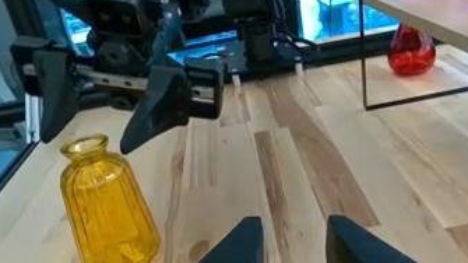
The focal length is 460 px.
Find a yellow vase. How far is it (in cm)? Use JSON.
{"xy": [111, 218], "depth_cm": 35.2}
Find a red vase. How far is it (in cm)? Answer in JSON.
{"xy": [412, 49], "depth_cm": 66.0}
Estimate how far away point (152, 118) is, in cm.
36.7
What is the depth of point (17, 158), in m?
0.64
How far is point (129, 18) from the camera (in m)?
0.37
